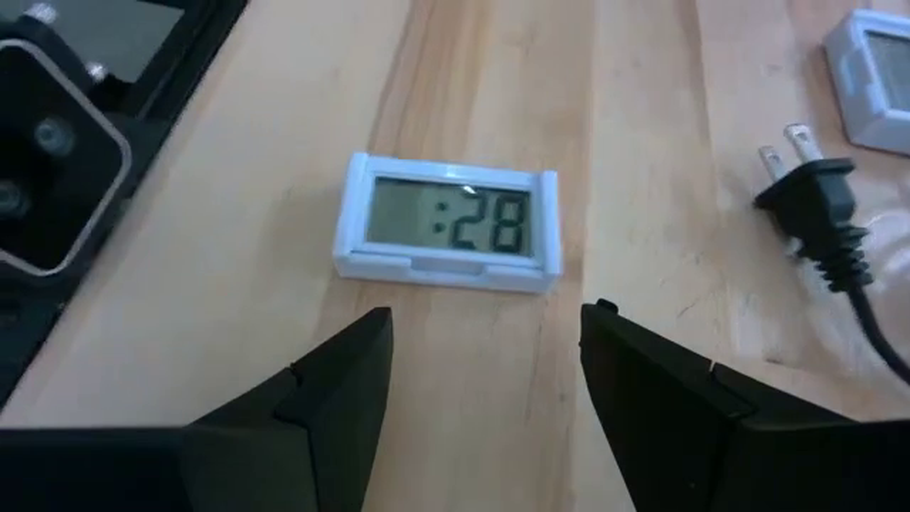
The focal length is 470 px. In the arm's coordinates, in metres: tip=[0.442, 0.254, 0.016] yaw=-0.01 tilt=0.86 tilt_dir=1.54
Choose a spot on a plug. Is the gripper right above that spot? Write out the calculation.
Plug: at (811, 192)
Spot straight below the gripper: (489, 362)
Error right in the image ~ 0.100 m
Error up in the image ~ 0.049 m
Image right, in the arm's axes = (cos(yaw), sin(yaw)) = (cos(-0.01), sin(-0.01)) = (1.000, -0.010)
Image up, in the arm's axes = (-sin(yaw), cos(yaw)) = (0.010, 1.000)
Move = error right * image right + error up * image up = 0.100 * (1.000, -0.010) + 0.049 * (0.010, 1.000) = (0.100, 0.048) m
New position = tip + move = (0.442, 0.254) + (0.100, 0.048) = (0.542, 0.302) m
Length of the move = sqrt(0.100**2 + 0.048**2) = 0.111 m
Lined up (within 0.02 m)? 0.111 >= 0.02, so no
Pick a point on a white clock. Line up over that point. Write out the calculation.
White clock: at (448, 222)
Spot straight below the gripper: (489, 362)
Error right in the image ~ -0.012 m
Error up in the image ~ 0.036 m
Image right, in the arm's axes = (cos(yaw), sin(yaw)) = (cos(-0.01), sin(-0.01)) = (1.000, -0.010)
Image up, in the arm's axes = (-sin(yaw), cos(yaw)) = (0.010, 1.000)
Move = error right * image right + error up * image up = -0.012 * (1.000, -0.010) + 0.036 * (0.010, 1.000) = (-0.012, 0.036) m
New position = tip + move = (0.442, 0.254) + (-0.012, 0.036) = (0.430, 0.290) m
Length of the move = sqrt((-0.012)**2 + 0.036**2) = 0.038 m
Lined up to begin with (within 0.02 m)? 0.038 >= 0.02, so no
